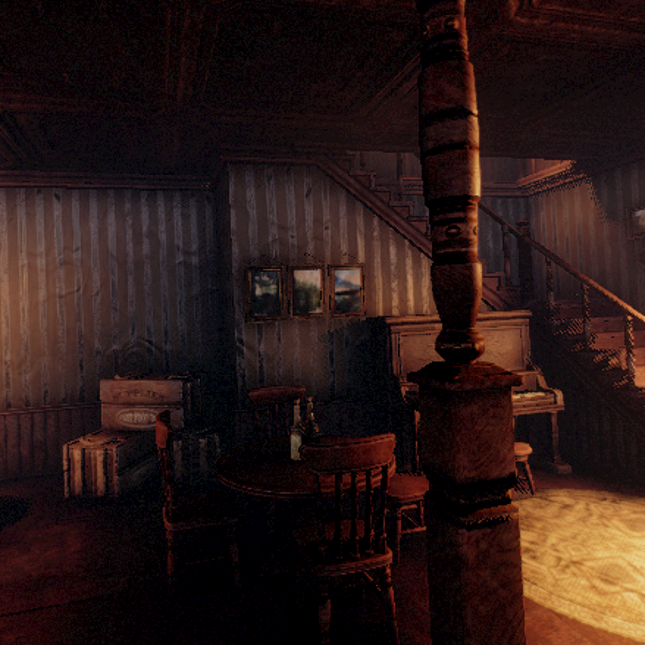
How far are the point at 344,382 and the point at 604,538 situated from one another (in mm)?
2878

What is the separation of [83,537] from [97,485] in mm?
797

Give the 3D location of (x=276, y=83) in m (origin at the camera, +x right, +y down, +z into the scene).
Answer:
(-0.41, -2.08, 3.96)

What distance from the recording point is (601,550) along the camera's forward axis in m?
3.94

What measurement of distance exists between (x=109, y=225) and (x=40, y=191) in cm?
96

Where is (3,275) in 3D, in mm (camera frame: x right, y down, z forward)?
(-4140, -612, 5693)

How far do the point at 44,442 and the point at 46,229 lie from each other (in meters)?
2.79

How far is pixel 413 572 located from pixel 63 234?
559 cm

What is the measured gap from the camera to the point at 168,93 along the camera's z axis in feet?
13.0

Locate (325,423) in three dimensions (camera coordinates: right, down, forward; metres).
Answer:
(0.00, 1.22, 5.81)

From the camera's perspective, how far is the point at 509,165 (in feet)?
27.1

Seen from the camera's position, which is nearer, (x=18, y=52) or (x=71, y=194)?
(x=18, y=52)

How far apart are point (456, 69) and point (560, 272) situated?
664 centimetres

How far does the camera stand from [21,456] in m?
5.77

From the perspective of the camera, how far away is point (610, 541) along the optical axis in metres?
4.08

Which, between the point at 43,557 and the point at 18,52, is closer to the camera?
the point at 18,52

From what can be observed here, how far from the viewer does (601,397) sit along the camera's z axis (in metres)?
5.79

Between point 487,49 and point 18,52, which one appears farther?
point 487,49

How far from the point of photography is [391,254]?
6131 millimetres

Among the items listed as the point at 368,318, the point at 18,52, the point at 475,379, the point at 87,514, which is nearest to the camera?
the point at 475,379

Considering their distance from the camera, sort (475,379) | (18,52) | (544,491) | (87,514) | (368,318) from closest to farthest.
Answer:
(475,379) → (18,52) → (87,514) → (544,491) → (368,318)

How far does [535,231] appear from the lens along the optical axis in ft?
27.2

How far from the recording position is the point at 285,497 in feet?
10.1
